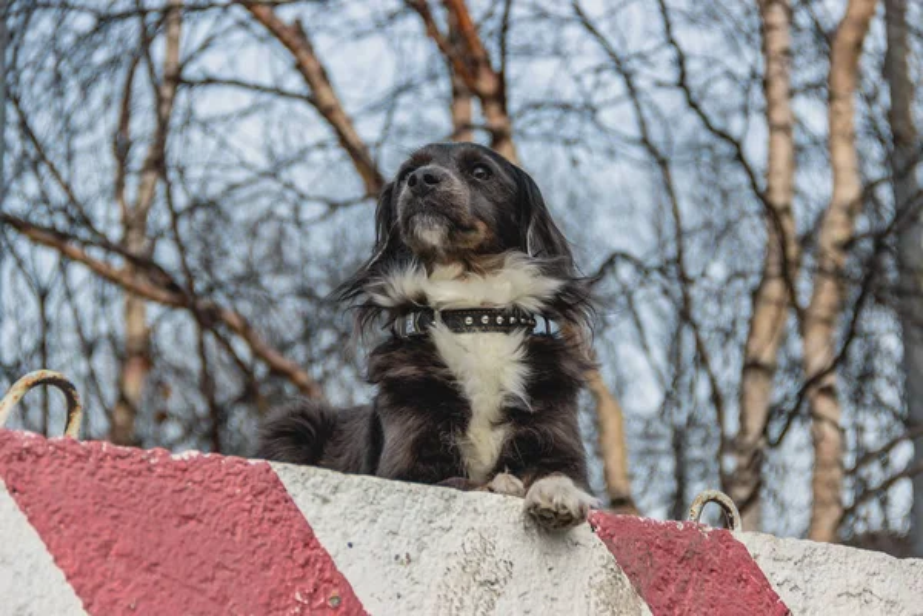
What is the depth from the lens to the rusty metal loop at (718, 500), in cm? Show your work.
Edge pixels: (688, 510), (742, 523)
Real span across the view: about 12.8 cm
Span in the image = sqrt((742 - 688)^2 + (523 - 510)^2) = 56 px
Focal length: about 1280 px
Depth = focal length * real span / span in the image = 1280 * 12.8 / 56 = 292.6 cm
